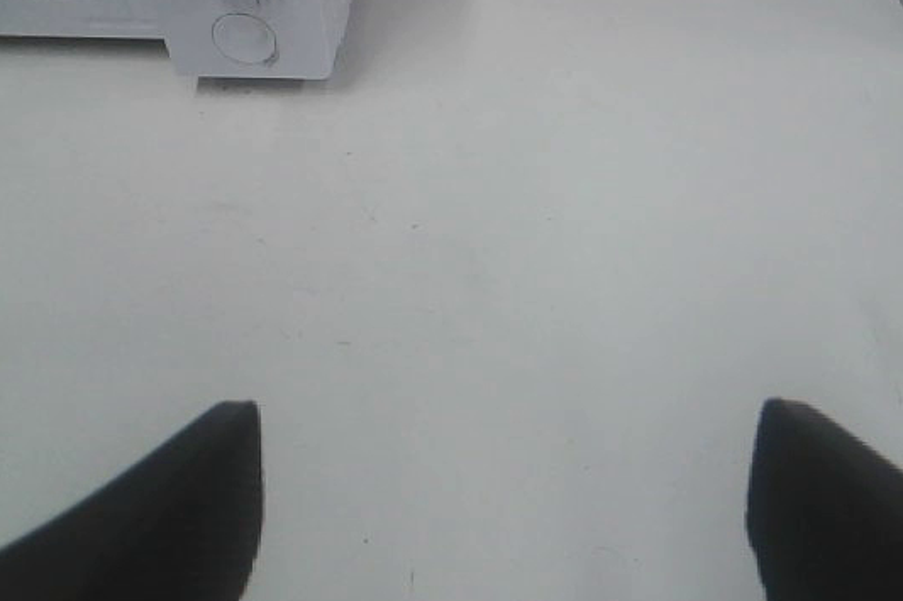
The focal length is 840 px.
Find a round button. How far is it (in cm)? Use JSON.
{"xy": [244, 38], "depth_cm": 48.6}
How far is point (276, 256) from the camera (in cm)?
44.0
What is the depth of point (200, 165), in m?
0.483
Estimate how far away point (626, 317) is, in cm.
41.9
